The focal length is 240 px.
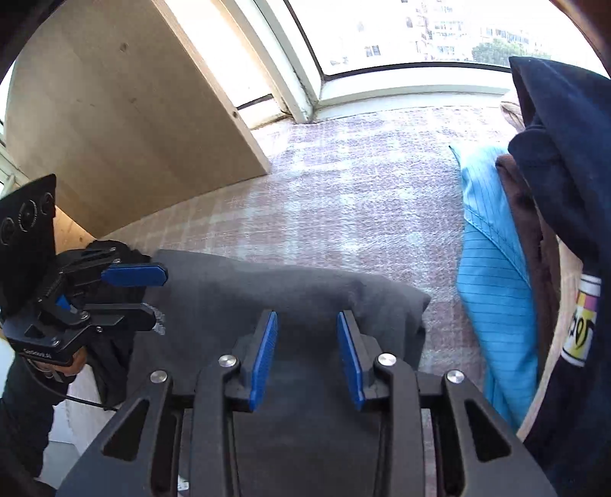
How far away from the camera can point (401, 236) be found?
0.493 ft

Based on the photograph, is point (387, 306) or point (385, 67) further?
point (385, 67)

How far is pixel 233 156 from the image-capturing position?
0.206 m

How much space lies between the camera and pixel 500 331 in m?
0.089

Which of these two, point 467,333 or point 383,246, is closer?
point 467,333

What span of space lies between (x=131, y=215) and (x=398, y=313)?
40.4 centimetres

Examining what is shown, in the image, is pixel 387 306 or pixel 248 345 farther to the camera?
pixel 387 306

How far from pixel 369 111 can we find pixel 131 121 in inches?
10.00

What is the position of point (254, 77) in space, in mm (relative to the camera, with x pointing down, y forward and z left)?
(-218, 221, 63)

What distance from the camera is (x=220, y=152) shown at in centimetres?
20.1

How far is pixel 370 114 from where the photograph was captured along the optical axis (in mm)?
207

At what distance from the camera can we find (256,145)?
205 millimetres

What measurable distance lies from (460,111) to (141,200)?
0.417 metres

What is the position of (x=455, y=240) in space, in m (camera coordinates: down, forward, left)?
(-0.010, 0.134, -0.099)

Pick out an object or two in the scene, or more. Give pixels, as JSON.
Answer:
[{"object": "wooden panel", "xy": [115, 134]}, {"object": "shirt", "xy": [267, 290]}]

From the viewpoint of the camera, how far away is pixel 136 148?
0.635 ft

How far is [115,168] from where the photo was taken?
218 mm

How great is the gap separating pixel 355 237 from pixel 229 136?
0.143m
